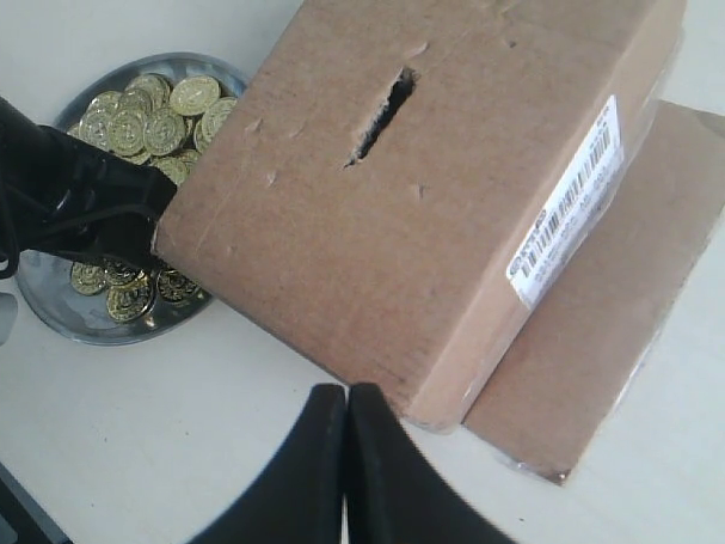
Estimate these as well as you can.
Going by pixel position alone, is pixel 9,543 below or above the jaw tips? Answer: In the picture, pixel 9,543 is below the jaw tips.
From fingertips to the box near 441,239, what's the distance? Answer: About 10.0 centimetres straight-line.
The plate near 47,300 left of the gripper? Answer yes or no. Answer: yes
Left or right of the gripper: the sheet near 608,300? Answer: Confirmed: right.
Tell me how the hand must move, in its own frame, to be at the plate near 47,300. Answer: The gripper should go 18.7 centimetres to the left, 8.3 centimetres down and 25.0 centimetres forward.
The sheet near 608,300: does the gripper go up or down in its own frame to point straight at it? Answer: For pointing at the sheet near 608,300, the required vertical shift in the end effector's frame is down.
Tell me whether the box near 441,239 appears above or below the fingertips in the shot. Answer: The box near 441,239 appears above the fingertips in the shot.
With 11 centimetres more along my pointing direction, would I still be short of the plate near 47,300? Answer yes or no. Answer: yes
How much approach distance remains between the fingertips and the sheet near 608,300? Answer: Approximately 15.4 centimetres.
